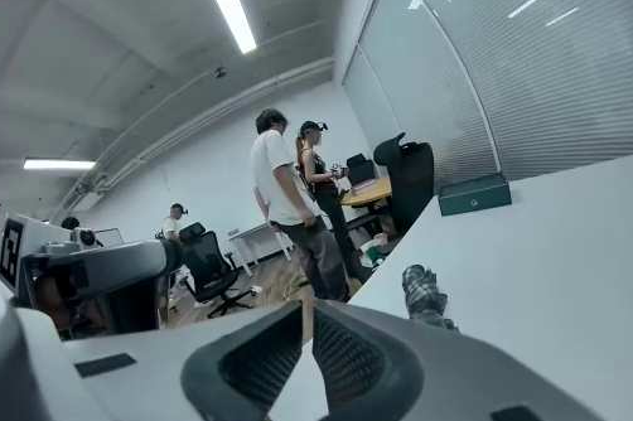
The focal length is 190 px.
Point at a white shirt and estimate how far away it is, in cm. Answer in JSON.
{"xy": [270, 154], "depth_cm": 115.4}
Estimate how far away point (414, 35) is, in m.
1.044
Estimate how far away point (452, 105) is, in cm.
108.2
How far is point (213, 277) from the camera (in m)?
1.962
